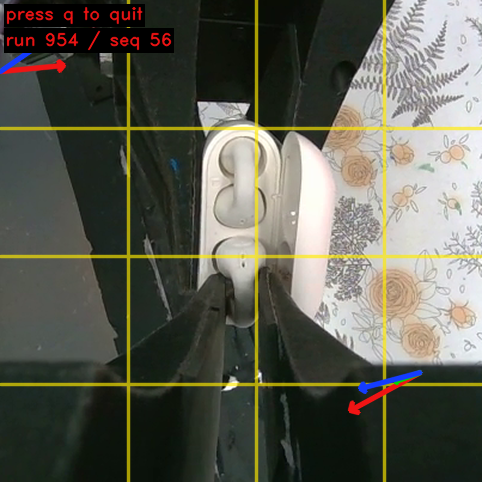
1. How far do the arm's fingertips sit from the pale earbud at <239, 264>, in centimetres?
0.9 centimetres
